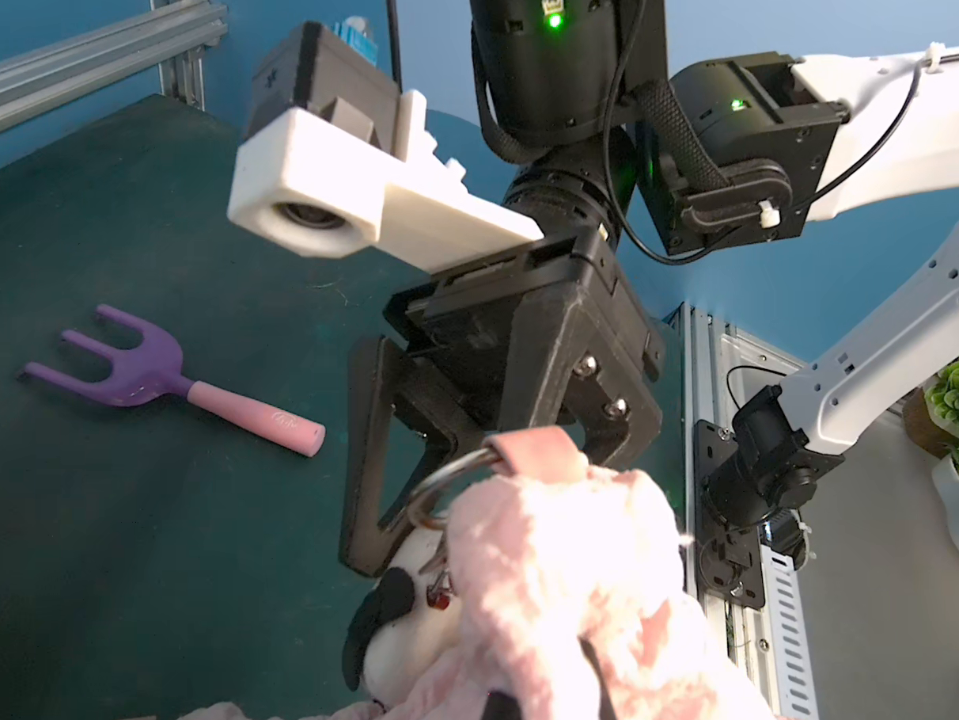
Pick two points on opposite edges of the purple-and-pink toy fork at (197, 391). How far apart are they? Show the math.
Real size ≈ 20.7 cm
Endpoints: (62, 338), (322, 440)
Apparent size = sqrt((322 - 62)^2 + (440 - 338)^2) = 279 px
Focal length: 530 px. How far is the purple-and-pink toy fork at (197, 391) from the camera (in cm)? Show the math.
Distance from the camera = focal length * real size / apparent size = 530 * 20.7 / 279 = 39.3 cm
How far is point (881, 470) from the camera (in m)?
0.705
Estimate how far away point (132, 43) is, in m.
0.514
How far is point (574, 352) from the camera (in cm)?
15.4
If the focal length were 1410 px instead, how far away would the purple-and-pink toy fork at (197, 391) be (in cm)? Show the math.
Distance from the camera = focal length * real size / apparent size = 1410 * 20.7 / 279 = 104.6 cm
